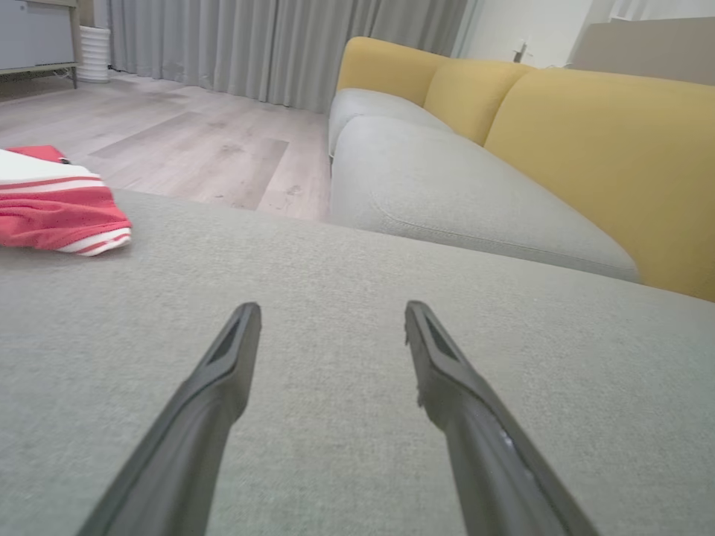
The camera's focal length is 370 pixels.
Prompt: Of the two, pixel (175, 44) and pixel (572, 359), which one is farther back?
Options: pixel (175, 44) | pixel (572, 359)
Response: pixel (175, 44)

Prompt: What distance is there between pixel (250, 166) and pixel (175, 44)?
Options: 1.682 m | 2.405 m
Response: 2.405 m

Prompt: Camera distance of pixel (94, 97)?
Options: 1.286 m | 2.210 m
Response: 2.210 m

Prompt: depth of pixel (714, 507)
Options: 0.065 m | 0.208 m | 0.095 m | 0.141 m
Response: 0.208 m

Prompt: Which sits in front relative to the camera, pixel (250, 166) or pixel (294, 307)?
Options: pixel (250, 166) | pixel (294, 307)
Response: pixel (294, 307)

